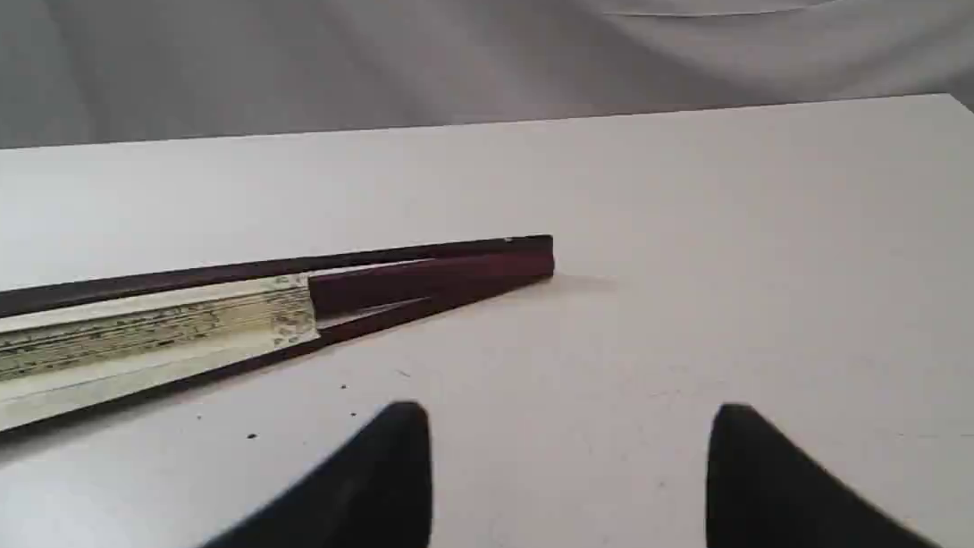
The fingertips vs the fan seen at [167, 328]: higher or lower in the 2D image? lower
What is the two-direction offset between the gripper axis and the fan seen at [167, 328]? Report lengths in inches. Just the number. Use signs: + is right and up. -8.5, -4.4
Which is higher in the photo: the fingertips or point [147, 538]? the fingertips
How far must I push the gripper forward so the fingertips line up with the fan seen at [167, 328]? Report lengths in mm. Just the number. 300
